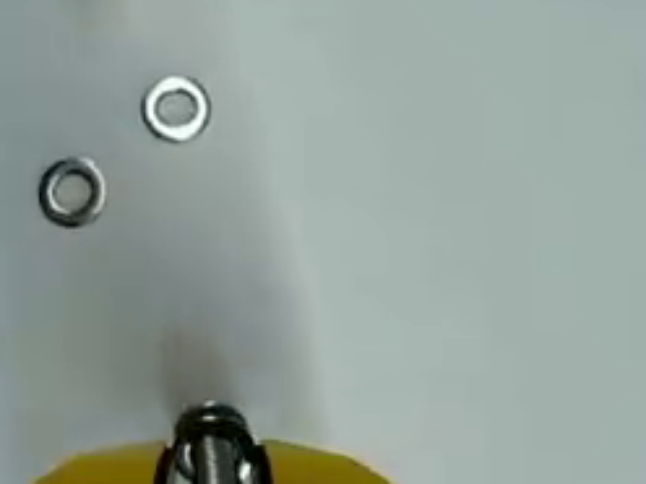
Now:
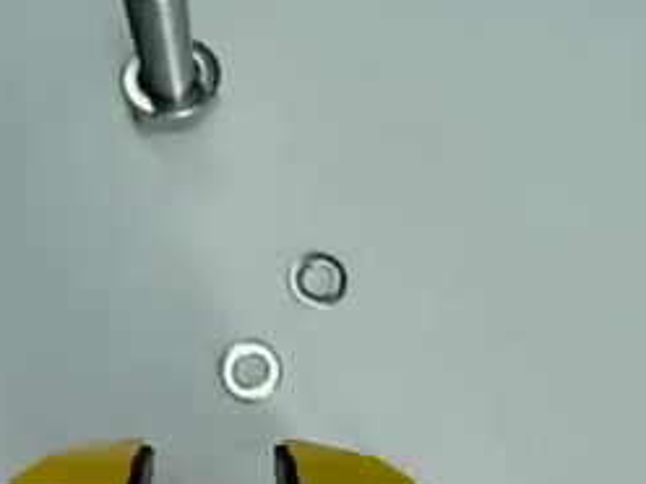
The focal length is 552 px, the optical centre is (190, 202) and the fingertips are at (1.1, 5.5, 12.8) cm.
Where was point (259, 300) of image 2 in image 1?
[103, 118]
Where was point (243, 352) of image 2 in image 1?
[70, 170]
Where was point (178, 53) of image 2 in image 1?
out of view
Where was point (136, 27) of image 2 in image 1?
out of view
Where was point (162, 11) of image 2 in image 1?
out of view
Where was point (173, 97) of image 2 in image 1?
out of view
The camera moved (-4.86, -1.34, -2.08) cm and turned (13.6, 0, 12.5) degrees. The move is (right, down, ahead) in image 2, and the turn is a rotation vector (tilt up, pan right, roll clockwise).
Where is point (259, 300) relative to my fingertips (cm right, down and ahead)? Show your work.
Match in image 1: (103, 118)
Lens distortion: small
Corrected for the turn = (103, 118) rotated by (-13.6, 0, -12.5) degrees = (102, 270)
Parallax in x = 102 - 259 = -157 px
Pixels from centre = 102 - 190 = -88 px
Depth = (focal length * move right - pixels from centre * move ahead) / parallax = (552 * (-4.86) - (-88) * (-2.08)) / (-157) = (-2682.72 - 183.04) / (-157) = -2865.76 / (-157) = 18.3 cm
Right of the camera = (x - centre x) * depth / focal length = (259 - 190) * 18.3 / 552 = 2.3 cm
Down from the camera = (y - centre y) * depth / focal length = (300 - 202) * 18.3 / 552 = 3.2 cm
Offset = (right, down, depth) - fingertips = (2.3, 3.2, 18.3) - (1.1, 5.5, 12.8) = (1.2, -2.3, 5.5) cm
Between the fingers? no
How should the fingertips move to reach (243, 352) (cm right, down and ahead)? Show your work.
Match in image 1: (70, 170)
Lens distortion: small
Corrected for the turn = (70, 170) rotated by (-13.6, 0, -12.5) degrees = (78, 329)
Parallax in x = 78 - 243 = -165 px
Pixels from centre = 78 - 190 = -112 px
Depth = (focal length * move right - pixels from centre * move ahead) / parallax = (552 * (-4.86) - (-112) * (-2.08)) / (-165) = (-2682.72 - 232.96) / (-165) = -2915.68 / (-165) = 17.7 cm
Right of the camera = (x - centre x) * depth / focal length = (243 - 190) * 17.7 / 552 = 1.7 cm
Down from the camera = (y - centre y) * depth / focal length = (352 - 202) * 17.7 / 552 = 4.8 cm
Offset = (right, down, depth) - fingertips = (1.7, 4.8, 17.7) - (1.1, 5.5, 12.8) = (0.6, -0.7, 4.9) cm
Between the fingers? no
